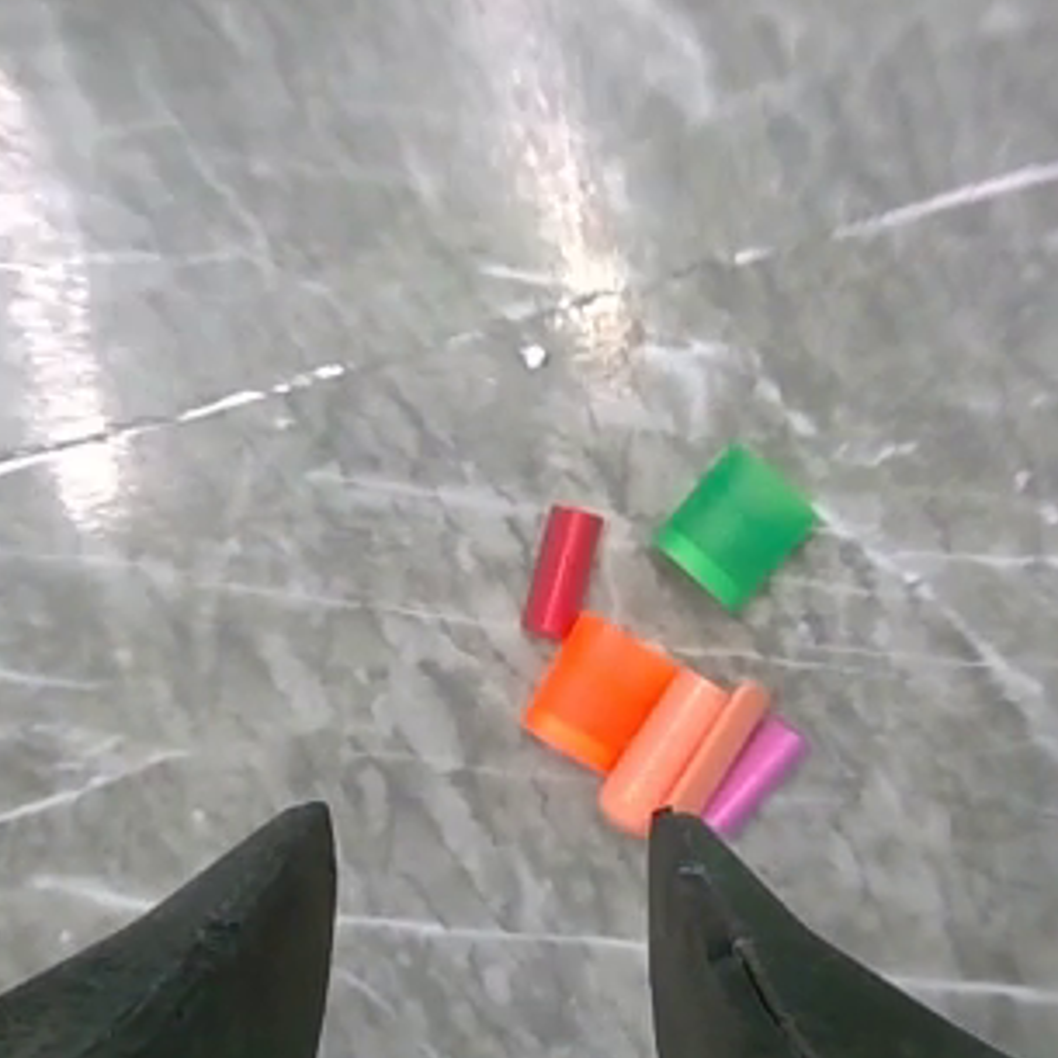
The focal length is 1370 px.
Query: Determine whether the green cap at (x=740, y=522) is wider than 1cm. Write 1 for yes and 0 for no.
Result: 1
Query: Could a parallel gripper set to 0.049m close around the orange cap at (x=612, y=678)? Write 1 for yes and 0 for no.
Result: 1
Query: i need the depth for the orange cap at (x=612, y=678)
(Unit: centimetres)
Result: about 31.7cm
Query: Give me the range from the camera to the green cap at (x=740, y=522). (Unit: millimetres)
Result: about 314mm
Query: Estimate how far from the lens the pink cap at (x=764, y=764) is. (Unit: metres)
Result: about 0.320m
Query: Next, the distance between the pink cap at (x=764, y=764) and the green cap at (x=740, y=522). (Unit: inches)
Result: about 2.2in
